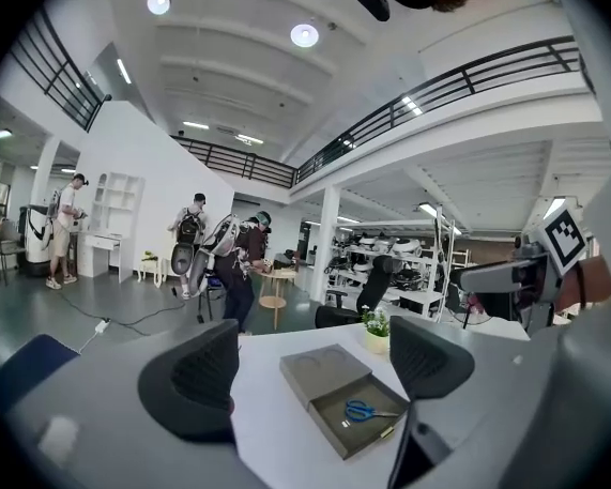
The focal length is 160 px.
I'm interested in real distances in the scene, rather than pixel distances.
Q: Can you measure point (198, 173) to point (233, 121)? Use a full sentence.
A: Measured in 3D, the distance from point (198, 173) to point (233, 121) is 492.0 cm.
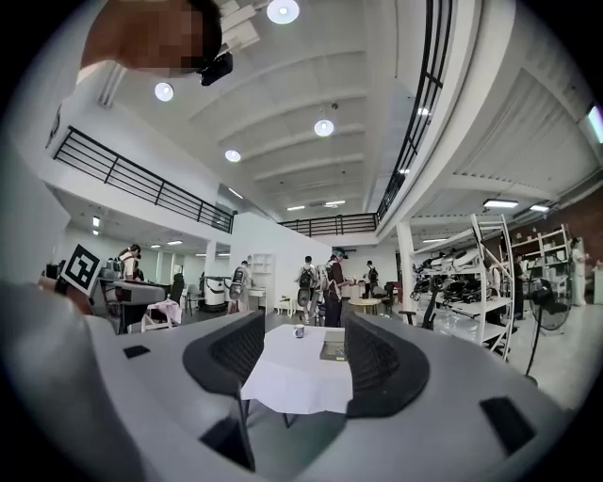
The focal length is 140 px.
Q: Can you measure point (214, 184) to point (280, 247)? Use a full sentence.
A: Measured in 3D, the distance from point (214, 184) to point (280, 247) is 374.7 cm.
